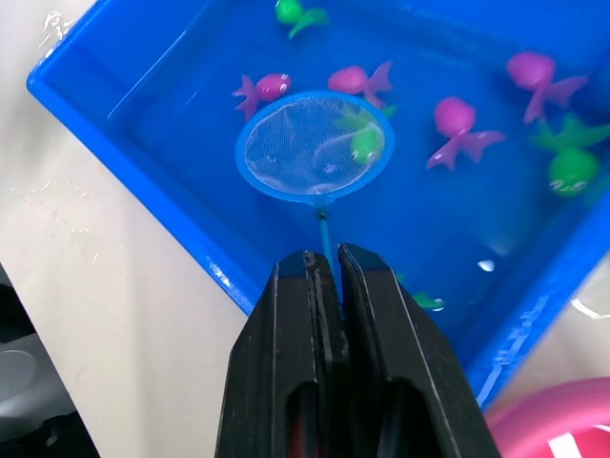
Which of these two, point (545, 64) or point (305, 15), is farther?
point (305, 15)

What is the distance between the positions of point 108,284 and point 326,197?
0.597 ft

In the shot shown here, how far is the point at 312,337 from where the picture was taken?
0.06 meters

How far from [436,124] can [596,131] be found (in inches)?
2.78

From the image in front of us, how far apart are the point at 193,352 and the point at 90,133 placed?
140 millimetres

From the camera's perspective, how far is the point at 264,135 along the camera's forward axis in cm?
18.5

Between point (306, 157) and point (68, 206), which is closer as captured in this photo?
point (306, 157)

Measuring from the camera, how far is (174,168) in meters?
0.26

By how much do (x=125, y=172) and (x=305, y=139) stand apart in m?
0.10

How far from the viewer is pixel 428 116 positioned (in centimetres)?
20.1

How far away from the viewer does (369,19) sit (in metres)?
0.23

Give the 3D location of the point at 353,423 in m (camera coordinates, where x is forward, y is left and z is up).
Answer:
(0.063, -0.008, -0.034)

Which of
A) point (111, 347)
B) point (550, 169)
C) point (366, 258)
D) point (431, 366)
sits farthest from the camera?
point (111, 347)

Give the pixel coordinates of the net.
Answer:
[315,146]

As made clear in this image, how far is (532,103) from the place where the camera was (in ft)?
0.60

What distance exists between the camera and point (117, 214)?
0.28m

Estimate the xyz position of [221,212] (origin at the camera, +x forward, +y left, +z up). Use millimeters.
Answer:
(237, 53, 9)

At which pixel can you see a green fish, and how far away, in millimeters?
[364,144], 174 millimeters

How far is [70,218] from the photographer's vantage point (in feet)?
0.96
